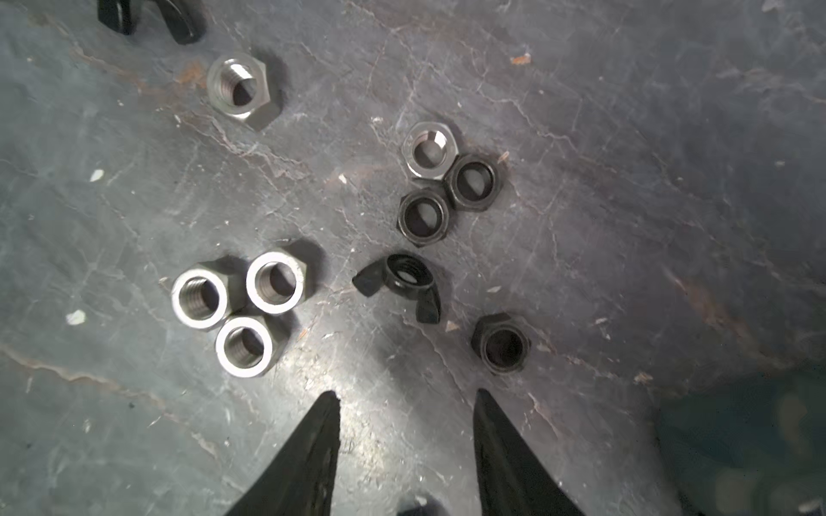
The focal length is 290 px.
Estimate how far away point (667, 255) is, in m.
0.127
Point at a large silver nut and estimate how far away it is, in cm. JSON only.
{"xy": [245, 95], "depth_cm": 12.4}
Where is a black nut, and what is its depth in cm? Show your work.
Location: (500, 342)
Endpoints: (481, 359), (519, 328)
Size in pixels = √((519 - 481)² + (359 - 328)²) = 49 px
Actual size ≈ 1.9 cm
Distance from the camera = focal length · actual size / size in pixels = 290 · 1.9 / 49 = 11.2 cm
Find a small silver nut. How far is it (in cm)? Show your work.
Location: (276, 294)
Endpoints: (245, 281), (306, 281)
Size in pixels = 306 - 245 = 61 px
Actual size ≈ 2.4 cm
Distance from the camera = focal length · actual size / size in pixels = 290 · 2.4 / 61 = 11.4 cm
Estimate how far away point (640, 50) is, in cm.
12.4
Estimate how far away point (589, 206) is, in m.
0.126
